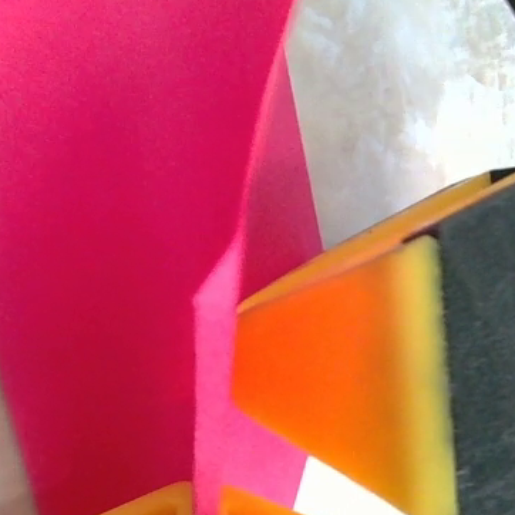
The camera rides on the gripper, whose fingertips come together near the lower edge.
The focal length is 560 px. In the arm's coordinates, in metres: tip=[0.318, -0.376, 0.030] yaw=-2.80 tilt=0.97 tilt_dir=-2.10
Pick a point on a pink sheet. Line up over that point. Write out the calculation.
Pink sheet: pixel (93, 88)
Where the gripper would land: (204, 512)
Error right in the image ≈ -0.017 m
Error up in the image ≈ 0.072 m
Image right, in the arm's axes = (cos(yaw), sin(yaw)) = (cos(-2.80), sin(-2.80)) = (-0.942, -0.335)
Image up, in the arm's axes = (-sin(yaw), cos(yaw)) = (0.335, -0.942)
Move = error right × image right + error up × image up = -0.017 × (-0.942, -0.335) + 0.072 × (0.335, -0.942) = (0.040, -0.062) m
New position = tip + move = (0.318, -0.376) + (0.040, -0.062) = (0.358, -0.438) m
Distance to move = √(0.040² + (-0.062)²) = 0.074 m
Lined up before moving (within 0.02 m)? 0.074 ≥ 0.02, so no
